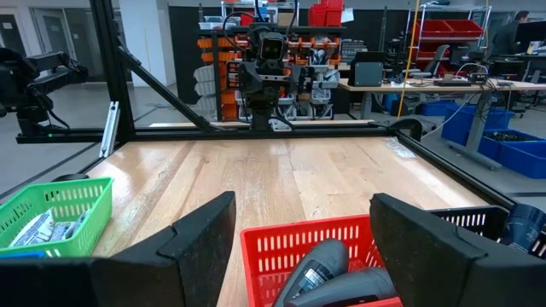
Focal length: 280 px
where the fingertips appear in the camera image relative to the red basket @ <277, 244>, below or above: above
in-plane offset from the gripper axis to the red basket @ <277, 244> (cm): 1 to the left, 14 down
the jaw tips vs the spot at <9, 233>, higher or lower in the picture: higher
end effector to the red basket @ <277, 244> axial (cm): 15
